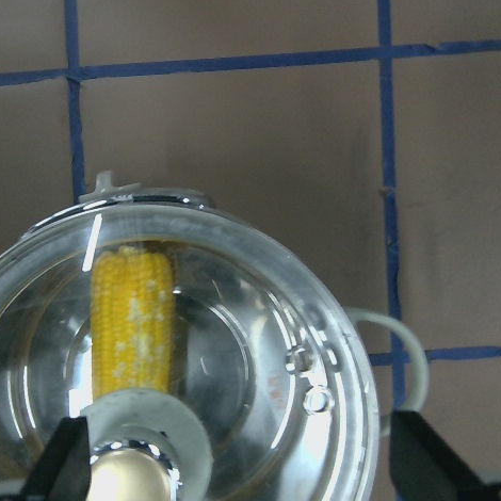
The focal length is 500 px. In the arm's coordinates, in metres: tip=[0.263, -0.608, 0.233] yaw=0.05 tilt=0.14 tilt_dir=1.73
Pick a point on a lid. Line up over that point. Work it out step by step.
Lid: at (167, 297)
Going straight down, the gripper lands at: (221, 334)
Gap right in the picture ≈ -0.035 m
Gap up in the picture ≈ 0.030 m
Picture right, in the arm's axes = (cos(yaw), sin(yaw)) = (cos(0.05), sin(0.05)) = (0.999, 0.050)
Picture up, in the arm's axes = (-sin(yaw), cos(yaw)) = (-0.050, 0.999)
Move = gap right × picture right + gap up × picture up = -0.035 × (0.999, 0.050) + 0.030 × (-0.050, 0.999) = (-0.036, 0.028) m
New position = tip + move = (0.263, -0.608) + (-0.036, 0.028) = (0.227, -0.580) m
Distance to move = √((-0.036)² + 0.028²) = 0.046 m
Lined up before moving (within 0.02 m)? 0.046 ≥ 0.02, so no
